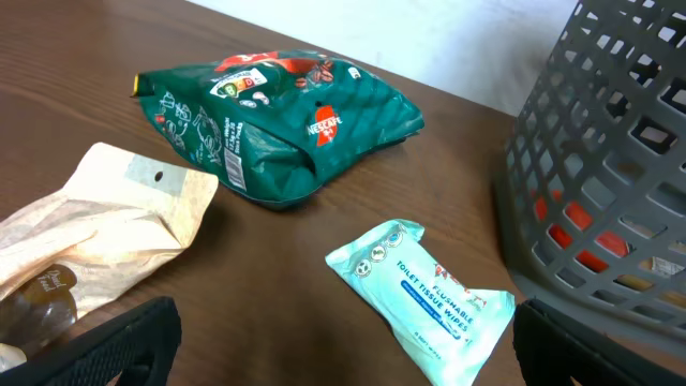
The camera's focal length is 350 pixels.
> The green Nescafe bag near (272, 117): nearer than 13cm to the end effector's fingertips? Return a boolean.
false
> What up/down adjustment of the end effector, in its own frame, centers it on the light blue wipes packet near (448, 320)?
down: 9.6cm
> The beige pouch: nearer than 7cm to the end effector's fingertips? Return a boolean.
false
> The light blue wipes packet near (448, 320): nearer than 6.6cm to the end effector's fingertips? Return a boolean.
false
